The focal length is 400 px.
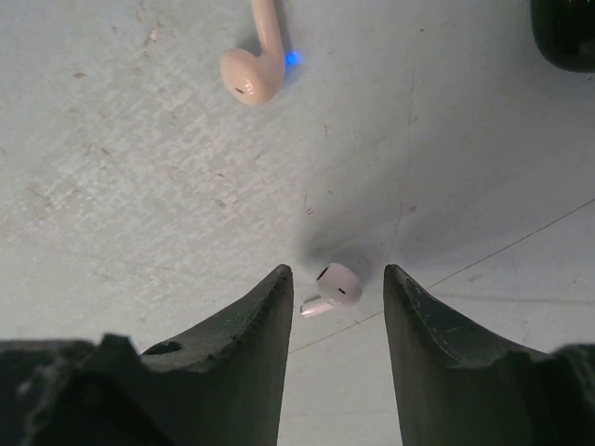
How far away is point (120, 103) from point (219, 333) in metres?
0.09

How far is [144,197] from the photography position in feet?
0.51

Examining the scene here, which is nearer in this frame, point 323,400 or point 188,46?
point 188,46

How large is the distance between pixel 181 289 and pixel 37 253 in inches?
2.44

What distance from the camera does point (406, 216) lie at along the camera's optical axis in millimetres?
141

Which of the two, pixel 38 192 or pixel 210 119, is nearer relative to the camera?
pixel 210 119

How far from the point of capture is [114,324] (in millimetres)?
195

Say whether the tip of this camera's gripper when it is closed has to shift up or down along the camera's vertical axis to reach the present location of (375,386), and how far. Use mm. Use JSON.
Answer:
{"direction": "down", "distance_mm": 61}

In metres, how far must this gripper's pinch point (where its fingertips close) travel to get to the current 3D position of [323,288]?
0.009

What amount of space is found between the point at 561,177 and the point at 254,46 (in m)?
0.11

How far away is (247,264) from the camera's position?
16.4 centimetres

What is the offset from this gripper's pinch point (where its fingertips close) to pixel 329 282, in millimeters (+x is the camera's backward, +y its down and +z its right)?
(-2, 4, -2)

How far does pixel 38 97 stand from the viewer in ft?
0.47

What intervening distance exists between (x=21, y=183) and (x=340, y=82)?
12.7cm

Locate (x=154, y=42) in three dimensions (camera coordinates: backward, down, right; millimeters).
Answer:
(-126, -55, -43)

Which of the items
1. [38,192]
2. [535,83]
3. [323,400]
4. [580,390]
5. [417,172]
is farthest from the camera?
[323,400]

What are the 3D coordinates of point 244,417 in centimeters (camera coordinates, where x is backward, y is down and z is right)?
(-7.9, 3.8, -1.0)

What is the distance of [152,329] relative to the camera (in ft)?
0.63

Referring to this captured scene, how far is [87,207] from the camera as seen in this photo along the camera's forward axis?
162mm

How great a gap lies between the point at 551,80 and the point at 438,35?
0.04 m

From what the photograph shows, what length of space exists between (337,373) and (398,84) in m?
0.13

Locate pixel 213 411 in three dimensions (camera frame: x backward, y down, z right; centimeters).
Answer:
(-6.2, 2.8, -1.3)

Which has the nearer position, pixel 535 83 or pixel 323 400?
pixel 535 83

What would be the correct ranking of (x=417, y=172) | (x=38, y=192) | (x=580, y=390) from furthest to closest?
(x=38, y=192), (x=417, y=172), (x=580, y=390)

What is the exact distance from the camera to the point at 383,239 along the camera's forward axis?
0.482 feet

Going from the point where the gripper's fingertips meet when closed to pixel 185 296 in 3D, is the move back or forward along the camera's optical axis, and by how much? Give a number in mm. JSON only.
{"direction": "forward", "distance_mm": 30}

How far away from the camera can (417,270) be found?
15.1 cm
